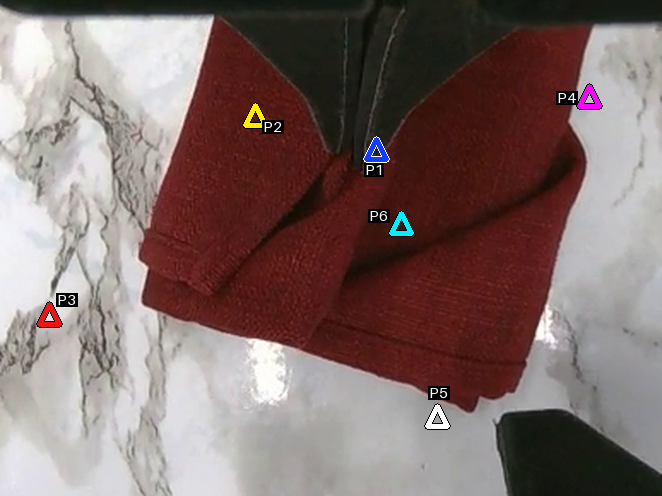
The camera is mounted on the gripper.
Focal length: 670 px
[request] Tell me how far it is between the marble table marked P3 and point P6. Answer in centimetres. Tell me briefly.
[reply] About 11.2 cm apart.
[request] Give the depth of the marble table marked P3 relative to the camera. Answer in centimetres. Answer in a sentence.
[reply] It's roughly 20.6 cm from the lens.
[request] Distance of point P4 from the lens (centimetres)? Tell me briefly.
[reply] Depth: 17.9 cm.
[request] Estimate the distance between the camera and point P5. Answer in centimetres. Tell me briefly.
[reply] Roughly 18.8 cm.
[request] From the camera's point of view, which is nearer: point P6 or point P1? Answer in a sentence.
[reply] Point P1 sits closer.
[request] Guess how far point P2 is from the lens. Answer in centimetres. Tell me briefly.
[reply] Estimated at 17.4 cm.
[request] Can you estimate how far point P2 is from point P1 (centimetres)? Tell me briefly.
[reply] 4.7 cm
